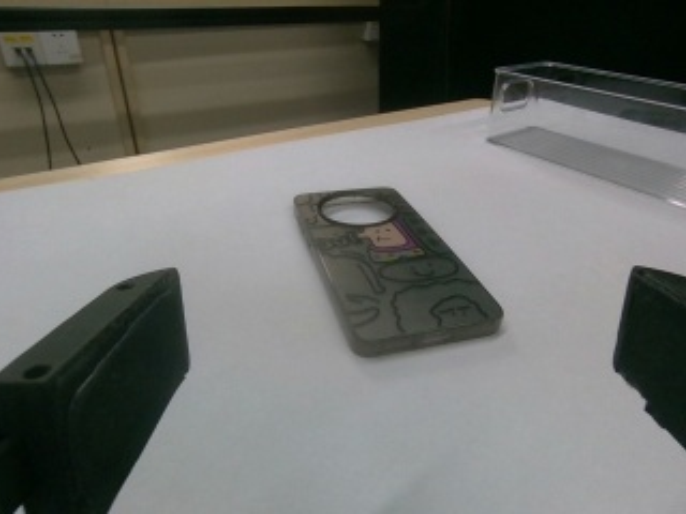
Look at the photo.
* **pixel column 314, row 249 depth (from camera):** 27.8 centimetres
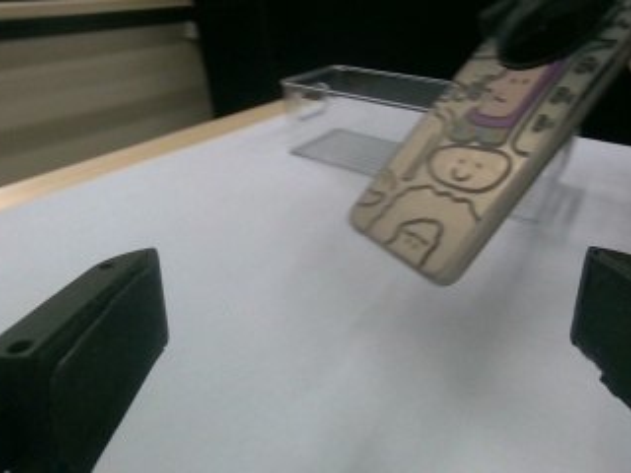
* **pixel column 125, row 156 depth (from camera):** 50.1 centimetres
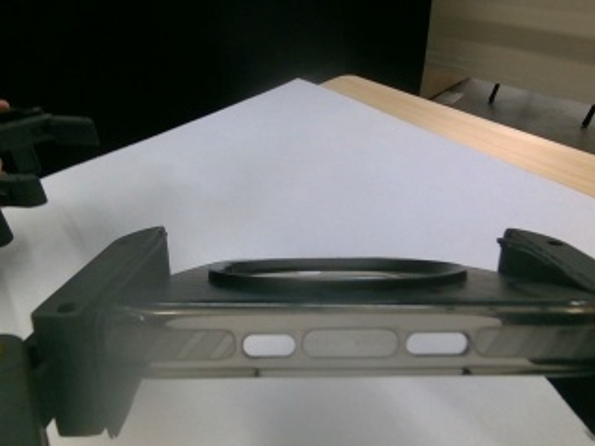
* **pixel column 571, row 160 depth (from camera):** 43.5 centimetres
